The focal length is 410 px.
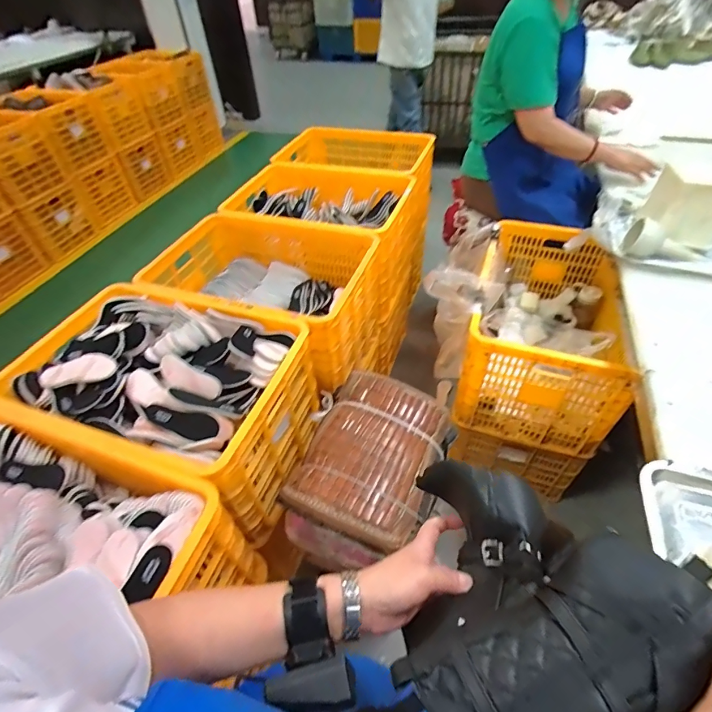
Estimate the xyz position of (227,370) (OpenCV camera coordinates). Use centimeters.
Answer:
(-29.6, 3.5, 94.1)

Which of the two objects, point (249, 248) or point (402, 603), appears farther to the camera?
point (249, 248)

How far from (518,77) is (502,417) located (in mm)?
1006

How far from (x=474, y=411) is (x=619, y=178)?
3.095 feet

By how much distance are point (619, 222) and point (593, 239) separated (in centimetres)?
7.4

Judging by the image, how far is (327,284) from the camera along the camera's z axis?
4.544 ft

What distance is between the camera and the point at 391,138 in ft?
6.829

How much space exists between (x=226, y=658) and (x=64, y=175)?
2722mm

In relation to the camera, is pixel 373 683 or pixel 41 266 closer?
pixel 373 683

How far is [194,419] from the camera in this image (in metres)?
0.806

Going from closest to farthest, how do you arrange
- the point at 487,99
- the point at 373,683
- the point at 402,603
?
1. the point at 402,603
2. the point at 373,683
3. the point at 487,99

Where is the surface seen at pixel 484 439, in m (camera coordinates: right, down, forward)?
(0.407, 0.265, 1.295)

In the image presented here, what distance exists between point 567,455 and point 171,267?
1298 mm

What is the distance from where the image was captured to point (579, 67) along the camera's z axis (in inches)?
49.94

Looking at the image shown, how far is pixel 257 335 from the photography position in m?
0.974

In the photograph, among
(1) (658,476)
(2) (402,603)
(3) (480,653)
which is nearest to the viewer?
(3) (480,653)

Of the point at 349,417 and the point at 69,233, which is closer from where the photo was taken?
the point at 349,417

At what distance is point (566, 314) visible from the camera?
1437mm

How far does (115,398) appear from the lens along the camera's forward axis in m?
0.872

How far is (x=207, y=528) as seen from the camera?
0.659 metres

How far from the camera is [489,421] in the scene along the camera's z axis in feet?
4.017

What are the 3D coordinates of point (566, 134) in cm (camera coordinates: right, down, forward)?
(63.1, -66.5, 122.3)

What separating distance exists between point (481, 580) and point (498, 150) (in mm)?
1376
